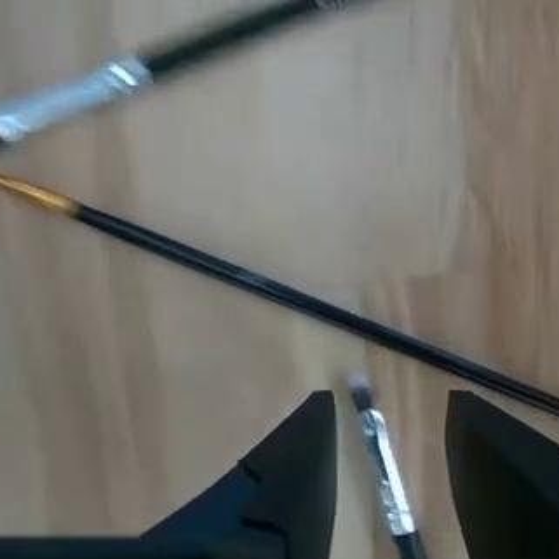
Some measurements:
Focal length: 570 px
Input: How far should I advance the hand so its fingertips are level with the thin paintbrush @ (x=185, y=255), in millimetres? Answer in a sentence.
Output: The axial distance from the jaws to the thin paintbrush @ (x=185, y=255) is 34 mm.
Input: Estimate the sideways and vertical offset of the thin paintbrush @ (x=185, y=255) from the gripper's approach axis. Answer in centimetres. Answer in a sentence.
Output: To center the thin paintbrush @ (x=185, y=255) on the tool axis, the gripper moves 4.8 cm left and 2.2 cm up.
